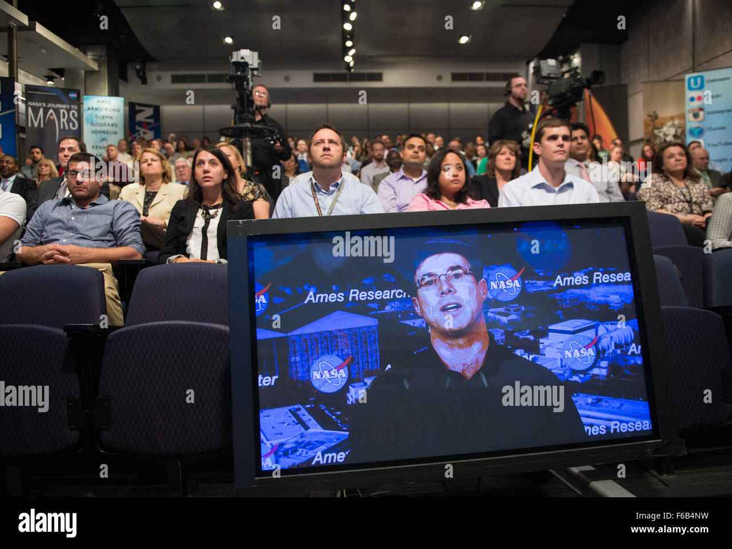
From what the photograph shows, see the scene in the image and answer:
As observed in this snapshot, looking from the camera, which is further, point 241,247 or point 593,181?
point 593,181

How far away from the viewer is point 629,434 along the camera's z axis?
3.53 feet

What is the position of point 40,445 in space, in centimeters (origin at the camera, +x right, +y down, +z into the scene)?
(-90, 47, 152)

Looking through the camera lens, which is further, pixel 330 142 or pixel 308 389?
pixel 330 142

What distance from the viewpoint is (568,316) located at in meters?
1.08

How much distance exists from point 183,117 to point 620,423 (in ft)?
44.4

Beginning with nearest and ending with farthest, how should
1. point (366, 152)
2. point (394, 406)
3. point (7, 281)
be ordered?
point (394, 406) → point (7, 281) → point (366, 152)

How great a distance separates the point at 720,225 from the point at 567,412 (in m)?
2.65

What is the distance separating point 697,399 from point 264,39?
32.8 feet

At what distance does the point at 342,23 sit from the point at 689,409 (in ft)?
29.4

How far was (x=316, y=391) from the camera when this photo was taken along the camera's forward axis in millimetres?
1024

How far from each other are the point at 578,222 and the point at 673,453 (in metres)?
0.49

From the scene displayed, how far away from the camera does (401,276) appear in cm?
106

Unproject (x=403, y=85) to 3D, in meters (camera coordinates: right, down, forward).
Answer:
(0.82, -4.08, 11.87)

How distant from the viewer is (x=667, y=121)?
895 cm

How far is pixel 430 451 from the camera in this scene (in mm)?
1020

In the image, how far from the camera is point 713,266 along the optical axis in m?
2.08

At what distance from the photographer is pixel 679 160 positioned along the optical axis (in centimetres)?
374

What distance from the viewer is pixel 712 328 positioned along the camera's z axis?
1602 mm

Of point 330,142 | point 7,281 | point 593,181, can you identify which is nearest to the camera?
point 7,281

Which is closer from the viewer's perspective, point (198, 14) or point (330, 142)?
point (330, 142)

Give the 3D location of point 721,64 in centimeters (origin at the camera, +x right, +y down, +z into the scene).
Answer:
(511, -302, 790)

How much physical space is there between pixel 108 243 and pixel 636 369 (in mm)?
2451
